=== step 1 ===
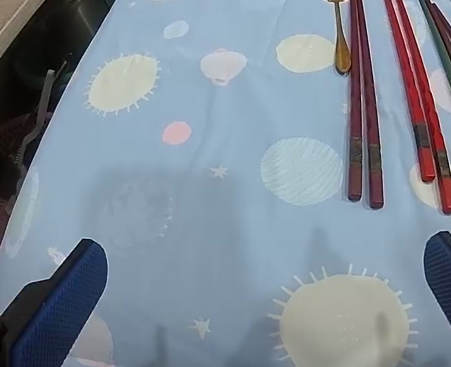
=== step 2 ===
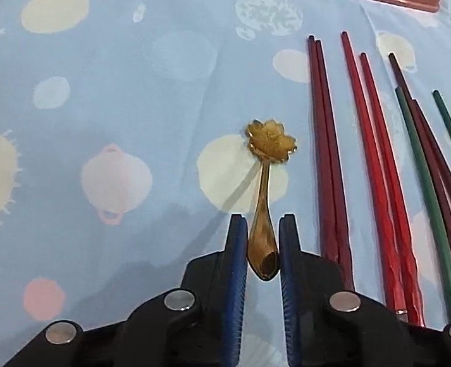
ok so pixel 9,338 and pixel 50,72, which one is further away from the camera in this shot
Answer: Pixel 50,72
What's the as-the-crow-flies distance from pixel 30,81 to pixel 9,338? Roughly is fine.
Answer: About 6 in
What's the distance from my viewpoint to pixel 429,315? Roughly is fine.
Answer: About 6 in
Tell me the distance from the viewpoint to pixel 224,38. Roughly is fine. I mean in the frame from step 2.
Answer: About 9 in
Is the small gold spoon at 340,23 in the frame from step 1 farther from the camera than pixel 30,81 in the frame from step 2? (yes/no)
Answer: Yes
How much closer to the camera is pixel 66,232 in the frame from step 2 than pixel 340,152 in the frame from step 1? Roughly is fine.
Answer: 2 in
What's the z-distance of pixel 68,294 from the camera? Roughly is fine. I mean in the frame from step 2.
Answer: About 6 in
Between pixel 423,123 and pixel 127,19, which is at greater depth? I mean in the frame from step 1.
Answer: Pixel 127,19
